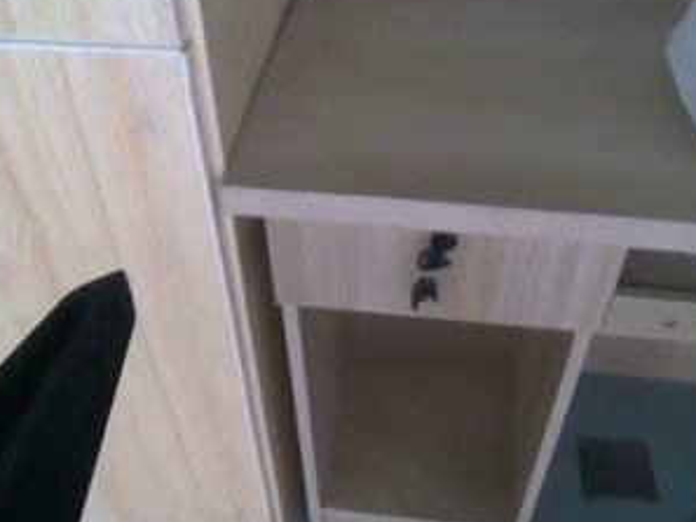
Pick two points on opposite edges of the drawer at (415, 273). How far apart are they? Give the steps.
Actual span ≈ 28.0 cm
Edges: (272, 263), (606, 288)
Apparent span = sqrt((606 - 272)^2 + (288 - 263)^2) = 335 px
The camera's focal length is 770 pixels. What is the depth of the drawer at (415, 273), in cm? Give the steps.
Distance = focal length * actual span / apparent span = 770 * 28.0 / 335 = 64.4 cm
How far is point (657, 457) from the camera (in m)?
1.196
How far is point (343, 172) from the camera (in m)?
0.598
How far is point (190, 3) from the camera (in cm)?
49.4
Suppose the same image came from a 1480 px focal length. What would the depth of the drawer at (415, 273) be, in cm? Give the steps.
Distance = focal length * actual span / apparent span = 1480 * 28.0 / 335 = 123.7 cm
